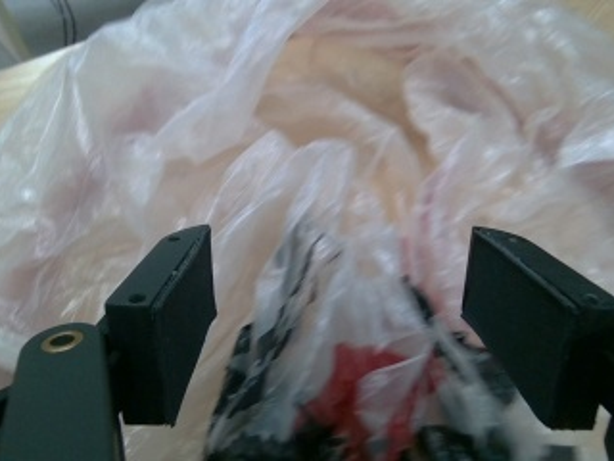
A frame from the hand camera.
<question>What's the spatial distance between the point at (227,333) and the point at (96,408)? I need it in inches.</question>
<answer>About 3.7 in, straight-line.</answer>
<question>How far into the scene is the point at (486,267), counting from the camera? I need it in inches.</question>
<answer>It's roughly 3.6 in from the lens.</answer>
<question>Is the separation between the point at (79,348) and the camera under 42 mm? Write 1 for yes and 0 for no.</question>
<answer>0</answer>
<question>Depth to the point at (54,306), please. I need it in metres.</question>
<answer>Maybe 0.151 m.</answer>
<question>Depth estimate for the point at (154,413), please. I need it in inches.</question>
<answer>Somewhere near 2.8 in.</answer>
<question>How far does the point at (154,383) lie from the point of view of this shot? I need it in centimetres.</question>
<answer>Somewhere near 6.9 cm.</answer>
